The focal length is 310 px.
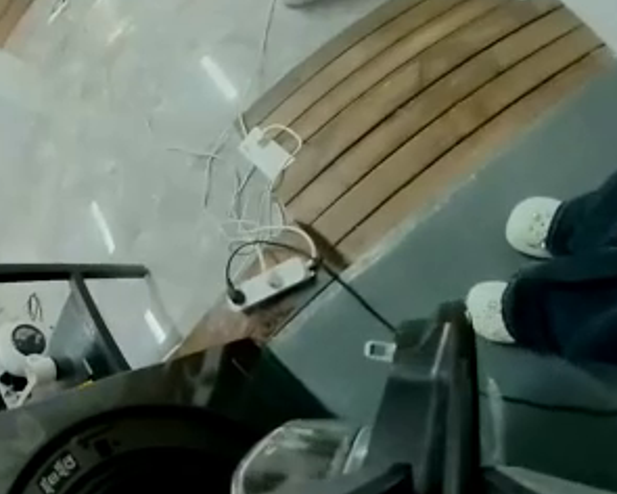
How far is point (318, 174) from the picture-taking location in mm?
854

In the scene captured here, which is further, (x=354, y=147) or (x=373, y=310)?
(x=354, y=147)

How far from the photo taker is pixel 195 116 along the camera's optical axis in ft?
4.330

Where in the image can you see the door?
(419, 405)

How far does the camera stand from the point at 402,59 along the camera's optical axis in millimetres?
899

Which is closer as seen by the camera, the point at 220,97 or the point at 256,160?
the point at 256,160

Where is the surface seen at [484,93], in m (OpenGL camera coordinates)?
(0.405, 0.415, -0.708)

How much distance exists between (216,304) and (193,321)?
452 millimetres

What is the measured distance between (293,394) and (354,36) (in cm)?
104.7

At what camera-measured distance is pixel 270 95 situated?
42.05 inches

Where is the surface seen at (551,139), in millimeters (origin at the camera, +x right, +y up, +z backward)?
(484, 261, -542)

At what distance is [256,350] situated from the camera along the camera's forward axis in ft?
2.328

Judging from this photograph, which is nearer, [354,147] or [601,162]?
[601,162]

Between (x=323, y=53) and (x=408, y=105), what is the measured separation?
16.07 inches

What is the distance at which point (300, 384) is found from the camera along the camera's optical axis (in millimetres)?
699

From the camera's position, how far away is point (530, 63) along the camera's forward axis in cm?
66.9

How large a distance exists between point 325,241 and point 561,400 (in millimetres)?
664

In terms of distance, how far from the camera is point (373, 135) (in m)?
0.809
